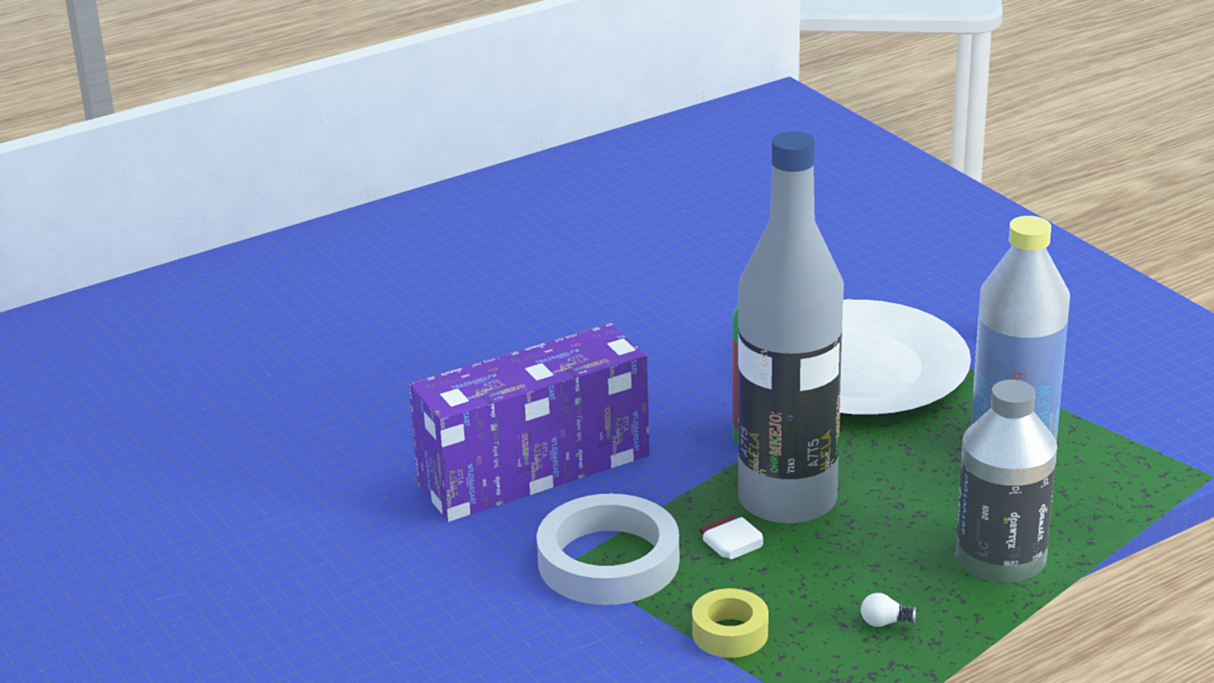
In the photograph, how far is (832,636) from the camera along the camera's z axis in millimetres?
1504

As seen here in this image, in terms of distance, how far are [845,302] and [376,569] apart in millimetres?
515

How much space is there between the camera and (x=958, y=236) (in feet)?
6.563

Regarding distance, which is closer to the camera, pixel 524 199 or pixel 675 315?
pixel 675 315

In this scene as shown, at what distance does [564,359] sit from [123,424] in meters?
0.386

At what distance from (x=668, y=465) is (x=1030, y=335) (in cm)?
29.9

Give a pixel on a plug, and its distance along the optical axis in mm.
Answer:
(732,536), 1592 mm

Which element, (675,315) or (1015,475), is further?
(675,315)

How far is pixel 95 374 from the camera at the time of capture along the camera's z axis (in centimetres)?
183.6

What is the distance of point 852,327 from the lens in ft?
6.075

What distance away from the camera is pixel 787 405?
1.566m

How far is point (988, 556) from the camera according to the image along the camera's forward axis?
5.061 ft

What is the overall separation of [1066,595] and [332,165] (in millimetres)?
1180

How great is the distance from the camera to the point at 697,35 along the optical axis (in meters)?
2.229

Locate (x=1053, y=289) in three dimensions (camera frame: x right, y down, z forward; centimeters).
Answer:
(33.5, -3.9, 161.3)

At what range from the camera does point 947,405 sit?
1.753m

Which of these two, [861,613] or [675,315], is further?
[675,315]

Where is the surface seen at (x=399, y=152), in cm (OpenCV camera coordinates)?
(-20.2, -18.4, 209.0)
